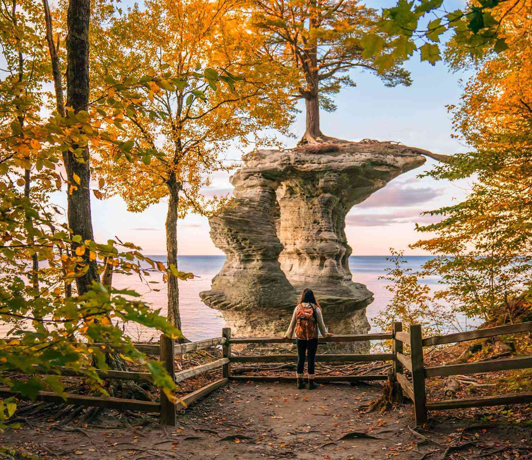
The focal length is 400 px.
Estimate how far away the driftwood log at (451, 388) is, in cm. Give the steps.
Edges: (452, 376), (452, 398)
True span ≈ 37.2 cm
Span in pixels = 398 − 376 = 22 px
Distance = focal length × true span ÷ span in pixels = 400 × 37.2 ÷ 22 = 676.4 cm
